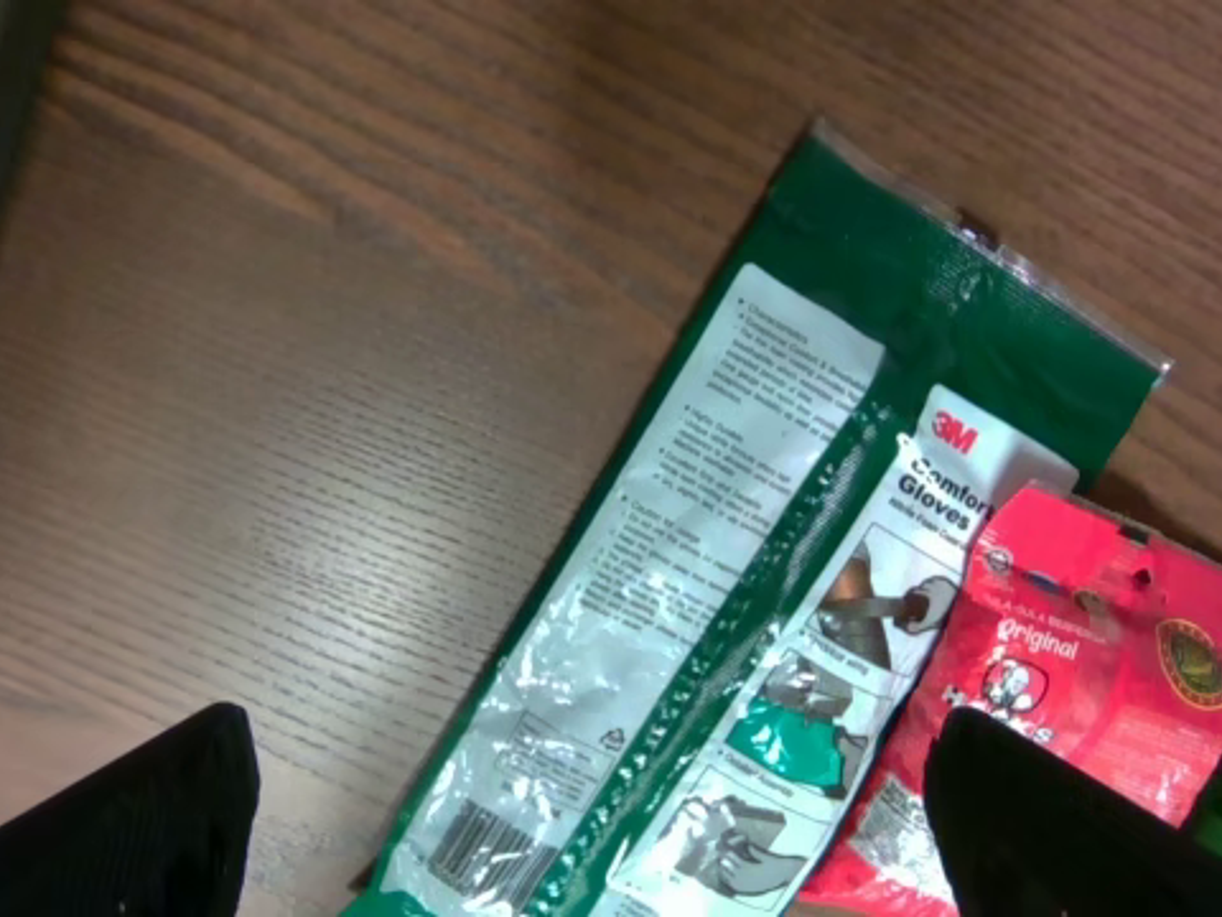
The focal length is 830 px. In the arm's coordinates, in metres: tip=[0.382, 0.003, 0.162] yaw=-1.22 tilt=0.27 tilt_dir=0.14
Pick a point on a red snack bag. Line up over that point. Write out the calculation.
Red snack bag: at (1108, 645)
Spot straight below the gripper: (552, 463)
Error right in the picture ≈ 0.169 m
Error up in the picture ≈ -0.050 m
Picture right, in the arm's axes = (cos(yaw), sin(yaw)) = (cos(-1.22), sin(-1.22)) = (0.344, -0.939)
Picture up, in the arm's axes = (-sin(yaw), cos(yaw)) = (0.939, 0.344)
Move = error right × picture right + error up × picture up = 0.169 × (0.344, -0.939) + (-0.050) × (0.939, 0.344) = (0.011, -0.176) m
New position = tip + move = (0.382, 0.003) + (0.011, -0.176) = (0.393, -0.173) m
Length of the move = √(0.011² + (-0.176)²) = 0.176 m
Already lined up (within 0.02 m)? 0.176 ≥ 0.02, so no
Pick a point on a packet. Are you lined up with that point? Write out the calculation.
Packet: at (889, 380)
Spot straight below the gripper: (552, 463)
Error right in the picture ≈ 0.102 m
Error up in the picture ≈ 0.028 m
Picture right, in the arm's axes = (cos(yaw), sin(yaw)) = (cos(-1.22), sin(-1.22)) = (0.344, -0.939)
Picture up, in the arm's axes = (-sin(yaw), cos(yaw)) = (0.939, 0.344)
Move = error right × picture right + error up × picture up = 0.102 × (0.344, -0.939) + 0.028 × (0.939, 0.344) = (0.061, -0.086) m
New position = tip + move = (0.382, 0.003) + (0.061, -0.086) = (0.443, -0.083) m
Length of the move = √(0.061² + (-0.086)²) = 0.105 m
Lined up (within 0.02 m)? 0.105 ≥ 0.02, so no
